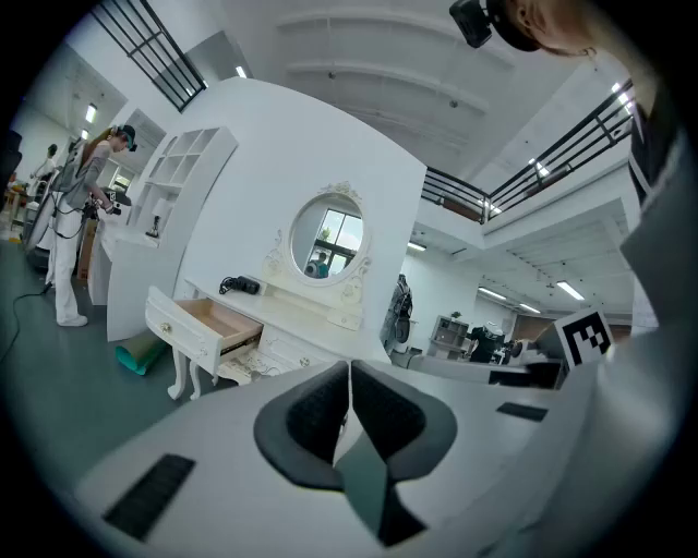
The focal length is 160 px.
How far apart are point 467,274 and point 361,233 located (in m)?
3.902

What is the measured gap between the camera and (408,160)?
104.6cm

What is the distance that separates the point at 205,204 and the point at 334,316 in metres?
1.462

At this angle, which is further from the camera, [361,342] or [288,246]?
[288,246]

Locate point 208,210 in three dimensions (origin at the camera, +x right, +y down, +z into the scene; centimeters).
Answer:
(-117.0, -55.3, 108.8)

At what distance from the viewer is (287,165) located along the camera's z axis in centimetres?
105.8

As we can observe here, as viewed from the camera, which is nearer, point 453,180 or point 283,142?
point 283,142

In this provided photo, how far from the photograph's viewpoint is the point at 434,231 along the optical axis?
2.645m

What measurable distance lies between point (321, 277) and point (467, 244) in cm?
285.2

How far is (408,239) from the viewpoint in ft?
3.313

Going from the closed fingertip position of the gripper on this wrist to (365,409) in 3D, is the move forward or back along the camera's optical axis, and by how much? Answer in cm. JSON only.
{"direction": "back", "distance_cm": 2.4}

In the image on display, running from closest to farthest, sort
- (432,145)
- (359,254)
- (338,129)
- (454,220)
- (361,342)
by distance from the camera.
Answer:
(361,342)
(359,254)
(338,129)
(454,220)
(432,145)

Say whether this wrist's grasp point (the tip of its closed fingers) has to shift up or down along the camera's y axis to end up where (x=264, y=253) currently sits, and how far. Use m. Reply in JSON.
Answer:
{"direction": "up", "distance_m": 0.203}

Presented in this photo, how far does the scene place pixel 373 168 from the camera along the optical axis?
1022 millimetres

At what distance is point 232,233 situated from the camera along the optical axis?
1.037m

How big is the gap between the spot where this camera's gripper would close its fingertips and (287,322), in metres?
0.575

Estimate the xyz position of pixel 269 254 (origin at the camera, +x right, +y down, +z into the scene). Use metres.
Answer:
(-0.497, -0.140, 0.986)

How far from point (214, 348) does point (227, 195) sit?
1291 millimetres

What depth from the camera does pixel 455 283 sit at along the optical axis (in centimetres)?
361.6

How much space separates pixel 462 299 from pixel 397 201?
3.733 meters

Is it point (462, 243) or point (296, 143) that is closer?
point (296, 143)

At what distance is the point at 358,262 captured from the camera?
3.149ft

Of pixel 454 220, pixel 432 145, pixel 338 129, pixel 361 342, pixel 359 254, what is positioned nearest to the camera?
pixel 361 342

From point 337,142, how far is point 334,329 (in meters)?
1.314

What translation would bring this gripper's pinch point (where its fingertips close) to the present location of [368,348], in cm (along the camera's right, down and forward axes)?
(7.1, 23.1, 50.6)

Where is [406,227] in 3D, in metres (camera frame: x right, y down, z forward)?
(0.378, -0.320, 1.011)

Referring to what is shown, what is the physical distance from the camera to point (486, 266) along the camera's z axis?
3240mm
